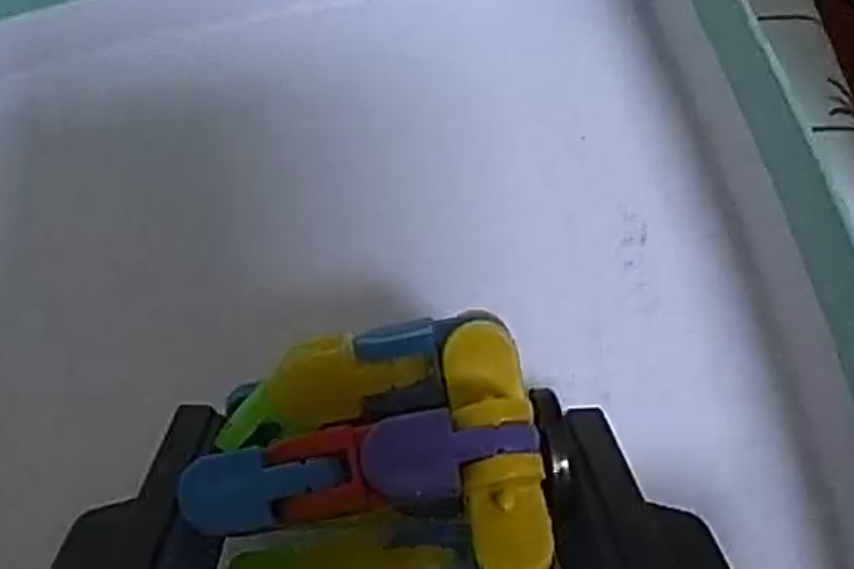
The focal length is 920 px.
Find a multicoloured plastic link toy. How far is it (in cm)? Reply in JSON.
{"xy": [400, 433], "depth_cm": 9.5}
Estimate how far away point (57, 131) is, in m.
0.175
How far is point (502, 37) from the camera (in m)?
0.173
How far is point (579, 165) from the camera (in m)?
0.156
